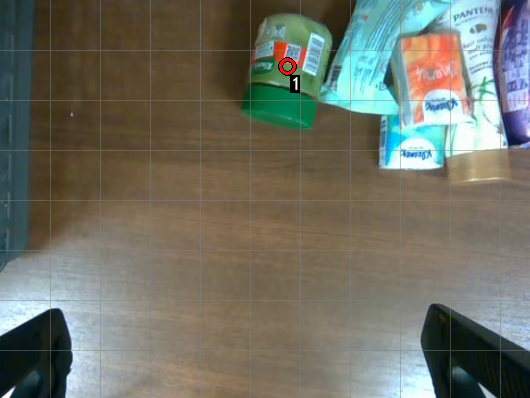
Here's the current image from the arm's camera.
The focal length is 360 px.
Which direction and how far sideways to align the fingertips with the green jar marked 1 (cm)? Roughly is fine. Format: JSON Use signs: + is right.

{"right_cm": 3}

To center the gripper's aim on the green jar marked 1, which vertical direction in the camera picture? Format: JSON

{"result": "up"}

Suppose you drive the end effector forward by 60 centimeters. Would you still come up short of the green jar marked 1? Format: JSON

{"result": false}

